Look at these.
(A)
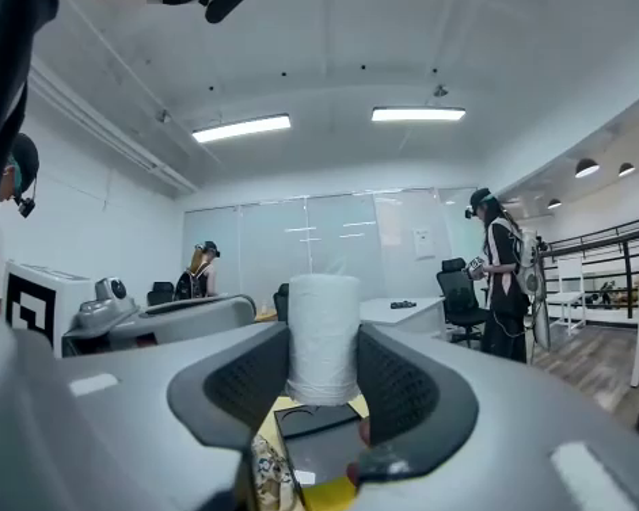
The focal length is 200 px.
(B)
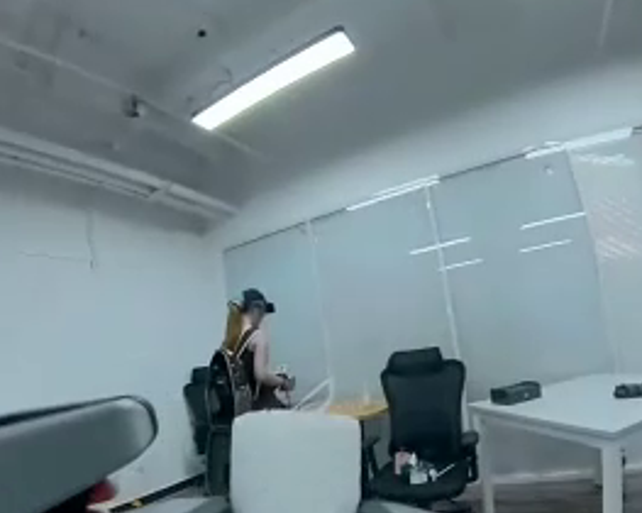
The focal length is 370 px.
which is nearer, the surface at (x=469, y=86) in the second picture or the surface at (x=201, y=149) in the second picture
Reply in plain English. The surface at (x=469, y=86) in the second picture is closest.
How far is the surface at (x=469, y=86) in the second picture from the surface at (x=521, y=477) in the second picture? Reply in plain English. Best guess: 9 ft.
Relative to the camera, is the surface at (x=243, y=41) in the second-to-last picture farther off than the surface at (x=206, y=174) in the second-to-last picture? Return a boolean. false
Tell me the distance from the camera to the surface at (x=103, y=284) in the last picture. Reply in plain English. Roughly 9 ft.
